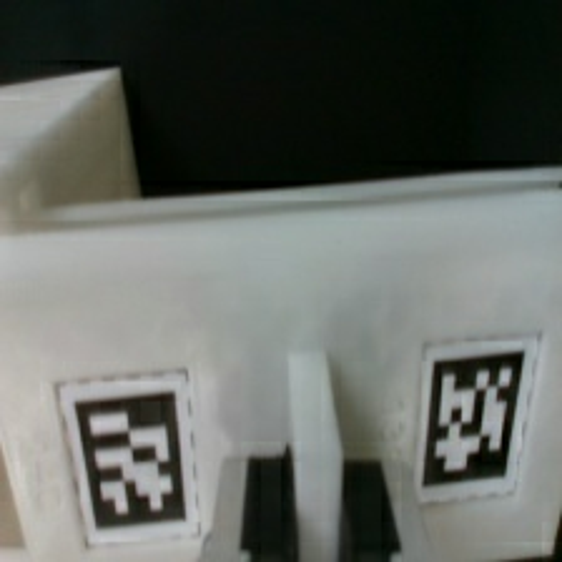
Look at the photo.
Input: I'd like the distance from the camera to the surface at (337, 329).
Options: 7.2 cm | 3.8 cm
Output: 7.2 cm
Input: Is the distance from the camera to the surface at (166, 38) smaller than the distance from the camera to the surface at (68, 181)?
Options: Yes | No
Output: No
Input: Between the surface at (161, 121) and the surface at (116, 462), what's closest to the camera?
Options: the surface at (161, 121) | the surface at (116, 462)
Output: the surface at (116, 462)
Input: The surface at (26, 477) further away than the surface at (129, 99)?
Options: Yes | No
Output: No
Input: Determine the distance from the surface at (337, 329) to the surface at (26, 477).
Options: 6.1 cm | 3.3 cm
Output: 6.1 cm
